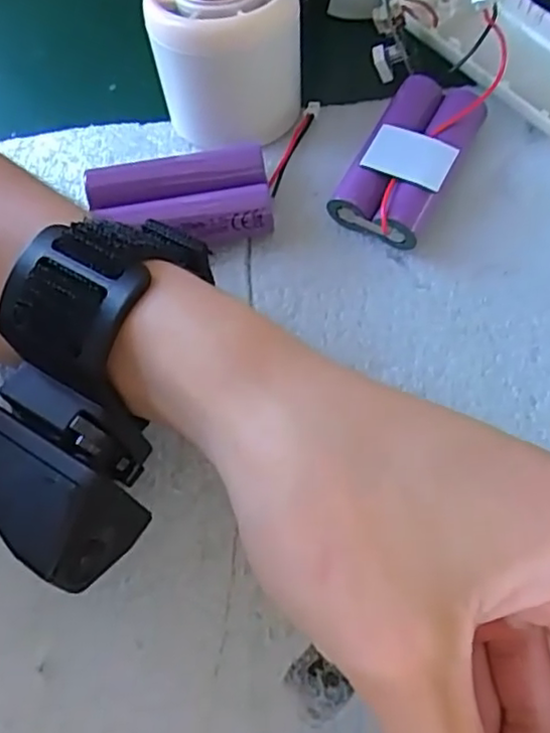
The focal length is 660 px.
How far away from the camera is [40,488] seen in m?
0.168

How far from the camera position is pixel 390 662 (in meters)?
0.126

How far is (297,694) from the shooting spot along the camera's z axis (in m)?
0.195

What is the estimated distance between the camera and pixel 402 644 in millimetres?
125

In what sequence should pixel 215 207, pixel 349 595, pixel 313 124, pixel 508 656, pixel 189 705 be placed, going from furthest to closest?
pixel 313 124 > pixel 215 207 > pixel 189 705 > pixel 508 656 > pixel 349 595

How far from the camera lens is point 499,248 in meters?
0.237

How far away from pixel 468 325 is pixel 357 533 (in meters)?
0.122

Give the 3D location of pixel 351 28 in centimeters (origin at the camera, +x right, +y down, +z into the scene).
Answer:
(3.6, -15.8, 29.7)

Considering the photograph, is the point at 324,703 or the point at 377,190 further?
the point at 377,190

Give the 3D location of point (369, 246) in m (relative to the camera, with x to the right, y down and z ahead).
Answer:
(0.035, -0.045, 0.244)

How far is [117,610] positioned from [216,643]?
3.1 centimetres

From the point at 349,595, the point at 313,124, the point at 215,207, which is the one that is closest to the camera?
the point at 349,595

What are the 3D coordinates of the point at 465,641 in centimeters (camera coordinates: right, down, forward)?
(3.8, 5.5, 13.4)

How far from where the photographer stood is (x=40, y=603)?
203 millimetres

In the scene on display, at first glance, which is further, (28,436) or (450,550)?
(28,436)

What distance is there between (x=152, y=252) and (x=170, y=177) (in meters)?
0.080

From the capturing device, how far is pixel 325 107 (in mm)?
268

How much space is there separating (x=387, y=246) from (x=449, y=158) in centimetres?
3.8

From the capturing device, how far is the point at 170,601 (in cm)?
20.1

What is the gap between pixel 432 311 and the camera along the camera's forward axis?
232 mm

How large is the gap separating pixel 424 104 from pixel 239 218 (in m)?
0.090

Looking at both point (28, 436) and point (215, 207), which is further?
point (215, 207)

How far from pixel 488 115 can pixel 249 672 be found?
0.699 ft
